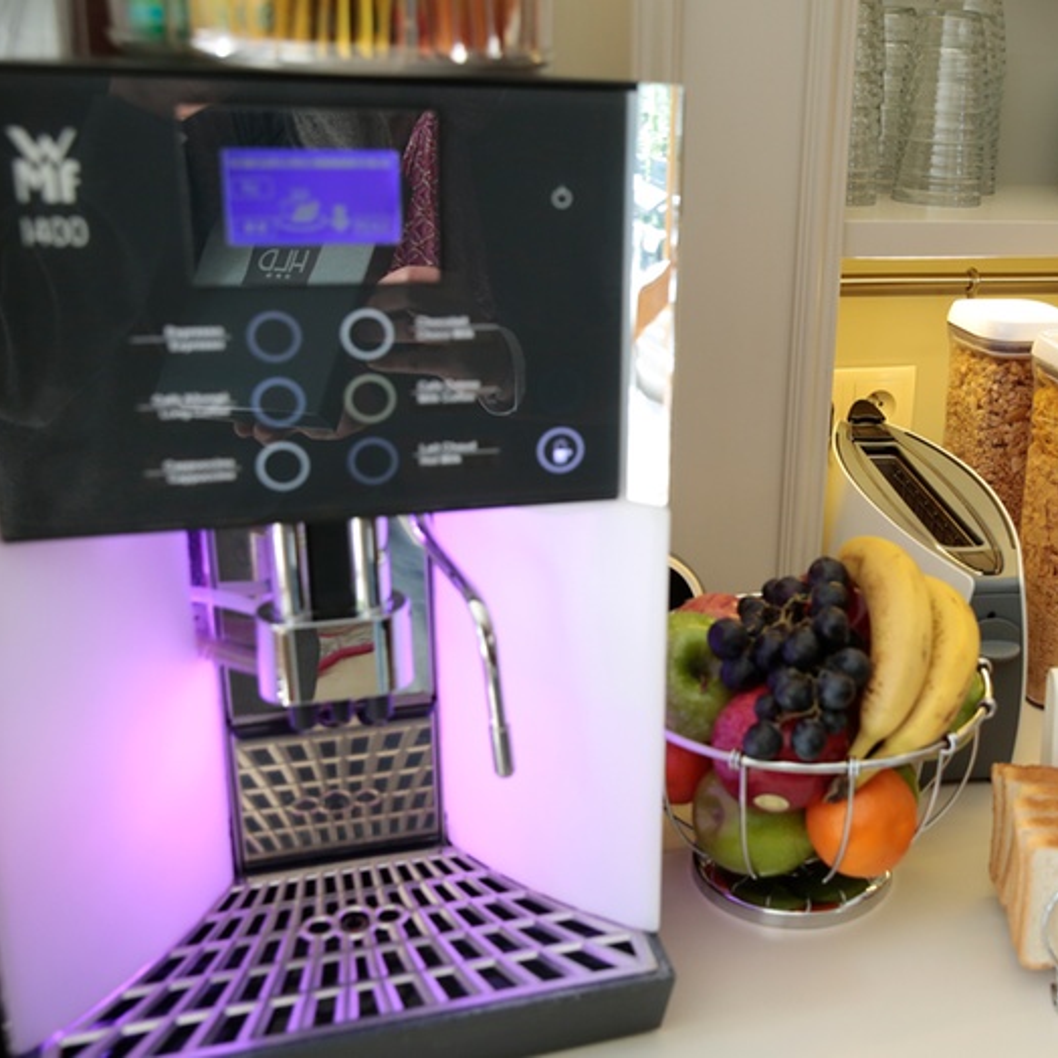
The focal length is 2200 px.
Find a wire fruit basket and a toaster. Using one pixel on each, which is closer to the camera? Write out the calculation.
Wire fruit basket: pixel (820, 873), depth ≈ 139.4 cm
Toaster: pixel (939, 546), depth ≈ 154.8 cm
Compare the depths: 139.4 < 154.8
Closer to the camera: wire fruit basket
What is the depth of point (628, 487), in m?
1.162
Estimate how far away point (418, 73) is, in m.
1.060
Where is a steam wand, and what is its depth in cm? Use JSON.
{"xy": [483, 632], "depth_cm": 117.7}
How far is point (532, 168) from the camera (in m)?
1.089
